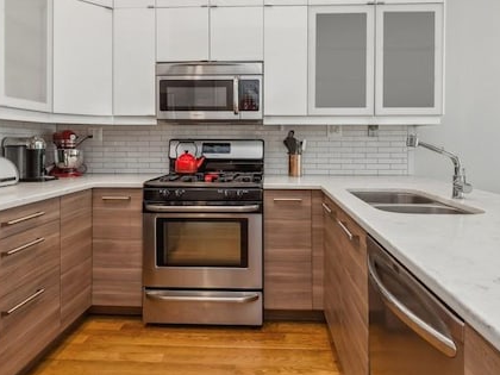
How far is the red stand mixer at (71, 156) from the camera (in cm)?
272.3
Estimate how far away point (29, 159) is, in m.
2.463
